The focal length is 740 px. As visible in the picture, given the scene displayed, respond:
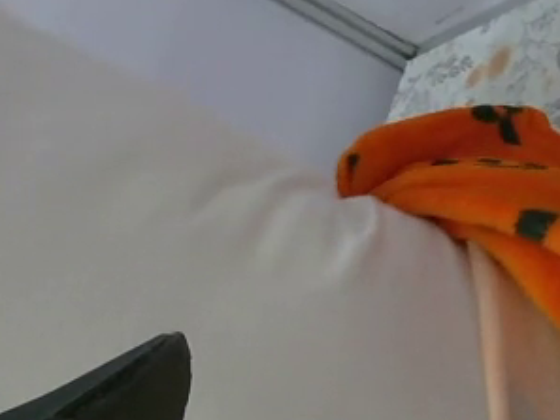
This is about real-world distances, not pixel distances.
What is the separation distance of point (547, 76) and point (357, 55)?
38.4 centimetres

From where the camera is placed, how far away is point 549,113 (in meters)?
0.610

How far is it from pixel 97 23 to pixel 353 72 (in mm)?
316

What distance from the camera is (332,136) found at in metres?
0.969

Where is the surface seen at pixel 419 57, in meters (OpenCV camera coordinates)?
(0.177, -0.193, 0.930)

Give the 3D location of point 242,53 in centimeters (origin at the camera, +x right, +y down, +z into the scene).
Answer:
(-4.3, -19.2, 94.0)

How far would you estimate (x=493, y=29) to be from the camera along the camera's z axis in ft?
2.526

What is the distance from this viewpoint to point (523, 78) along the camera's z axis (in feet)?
2.211

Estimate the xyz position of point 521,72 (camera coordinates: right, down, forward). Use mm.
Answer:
(228, -132, 682)

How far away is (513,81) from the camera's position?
687 millimetres

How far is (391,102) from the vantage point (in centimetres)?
99.8

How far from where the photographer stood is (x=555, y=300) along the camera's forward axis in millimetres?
300

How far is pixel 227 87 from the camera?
931mm

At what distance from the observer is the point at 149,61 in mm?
904
